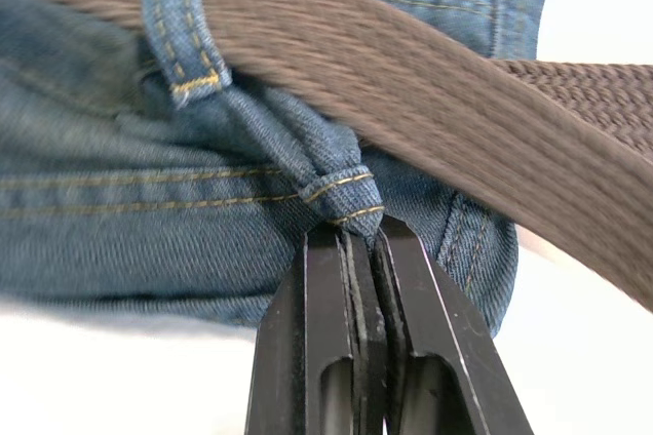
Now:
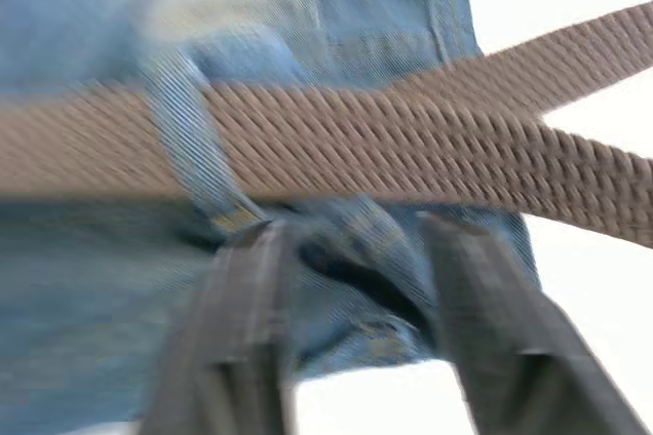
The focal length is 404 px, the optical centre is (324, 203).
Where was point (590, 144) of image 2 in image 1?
out of view
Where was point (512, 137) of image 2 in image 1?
out of view
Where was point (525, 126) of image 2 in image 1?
out of view
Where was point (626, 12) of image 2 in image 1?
out of view
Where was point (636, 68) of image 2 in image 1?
out of view
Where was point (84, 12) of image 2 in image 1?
out of view
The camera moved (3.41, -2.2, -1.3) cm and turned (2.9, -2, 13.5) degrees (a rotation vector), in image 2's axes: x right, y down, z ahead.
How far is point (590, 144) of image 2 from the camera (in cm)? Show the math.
Match in image 1: out of view, so can't triangulate
Depth by eye ≈ 10.8 cm
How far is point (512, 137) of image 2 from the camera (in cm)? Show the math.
Match in image 1: out of view, so can't triangulate
Depth by eye ≈ 11.2 cm
